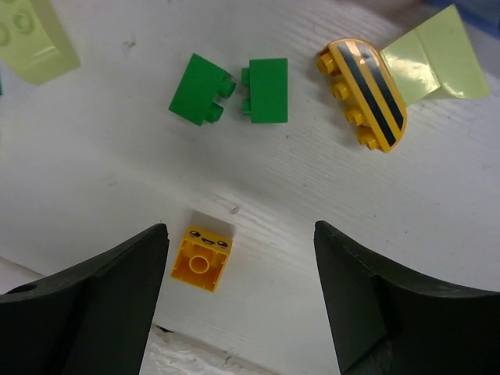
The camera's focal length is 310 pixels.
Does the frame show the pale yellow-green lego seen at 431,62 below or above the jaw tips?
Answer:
In the frame, the pale yellow-green lego seen at 431,62 is above the jaw tips.
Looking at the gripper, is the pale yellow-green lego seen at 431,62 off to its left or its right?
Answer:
Right, judging by the image.
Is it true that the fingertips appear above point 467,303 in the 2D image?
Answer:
Yes.
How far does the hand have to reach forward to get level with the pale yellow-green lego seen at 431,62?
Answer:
Around 6.1 centimetres forward.
